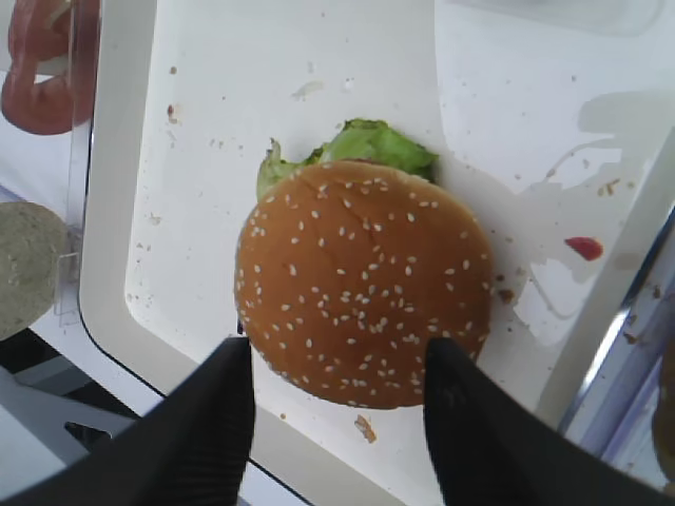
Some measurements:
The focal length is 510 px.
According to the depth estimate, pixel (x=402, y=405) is 89 mm from the camera.
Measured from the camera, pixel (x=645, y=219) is 170 mm away.
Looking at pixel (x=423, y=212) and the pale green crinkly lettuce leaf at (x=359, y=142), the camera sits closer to pixel (x=423, y=212).
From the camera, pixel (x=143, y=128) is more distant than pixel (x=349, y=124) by 71 mm.
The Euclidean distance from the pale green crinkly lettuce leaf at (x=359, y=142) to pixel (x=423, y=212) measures 49 mm.
